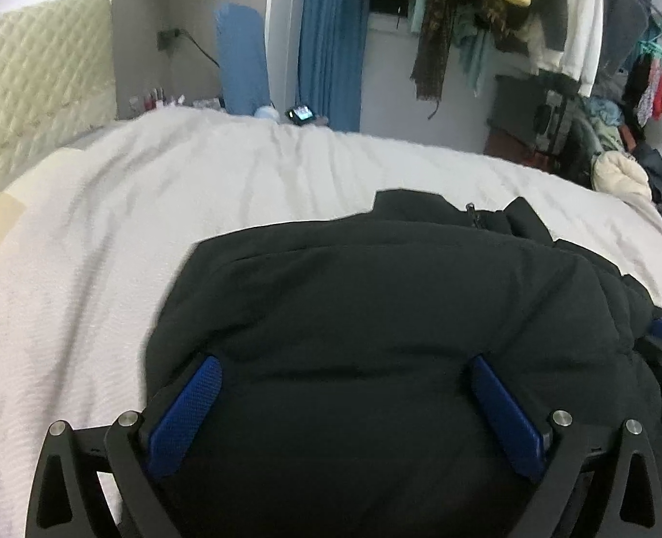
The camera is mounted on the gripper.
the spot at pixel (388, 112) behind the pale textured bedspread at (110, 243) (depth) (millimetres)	1578
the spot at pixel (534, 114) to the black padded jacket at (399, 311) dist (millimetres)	1880
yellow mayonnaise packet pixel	no yellow mayonnaise packet in view
